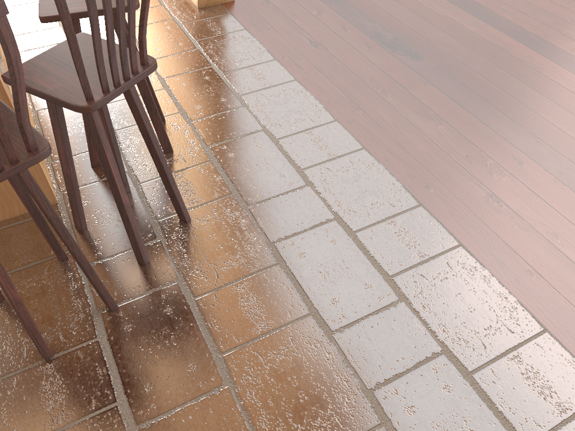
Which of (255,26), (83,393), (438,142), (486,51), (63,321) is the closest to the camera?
(83,393)

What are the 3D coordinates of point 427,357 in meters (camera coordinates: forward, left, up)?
(1.97, -0.55, -0.56)

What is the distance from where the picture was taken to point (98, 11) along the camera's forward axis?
2.16 metres

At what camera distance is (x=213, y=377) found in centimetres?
190

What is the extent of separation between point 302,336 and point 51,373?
3.22 ft

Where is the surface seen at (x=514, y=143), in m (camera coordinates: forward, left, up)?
(2.90, -1.32, 0.42)

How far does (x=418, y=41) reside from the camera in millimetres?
3736

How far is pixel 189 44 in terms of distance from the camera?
145 inches

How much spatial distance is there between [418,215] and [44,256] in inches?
70.9

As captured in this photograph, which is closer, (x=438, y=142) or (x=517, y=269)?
(x=517, y=269)

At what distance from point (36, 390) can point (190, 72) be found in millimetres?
2276

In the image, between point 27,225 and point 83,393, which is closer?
point 83,393

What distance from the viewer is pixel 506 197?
102 inches

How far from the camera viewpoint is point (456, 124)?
302 cm

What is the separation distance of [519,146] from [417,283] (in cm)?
123

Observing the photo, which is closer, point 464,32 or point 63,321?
point 63,321

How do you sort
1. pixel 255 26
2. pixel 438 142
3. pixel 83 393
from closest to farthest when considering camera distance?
pixel 83 393, pixel 438 142, pixel 255 26

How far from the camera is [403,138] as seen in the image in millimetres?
2923

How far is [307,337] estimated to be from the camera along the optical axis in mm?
2024

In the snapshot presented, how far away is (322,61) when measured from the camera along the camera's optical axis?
3526 mm

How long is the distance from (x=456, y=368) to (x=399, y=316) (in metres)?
0.30

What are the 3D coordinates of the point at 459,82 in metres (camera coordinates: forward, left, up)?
(3.34, -1.15, 0.89)

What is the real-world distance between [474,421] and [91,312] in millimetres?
1567
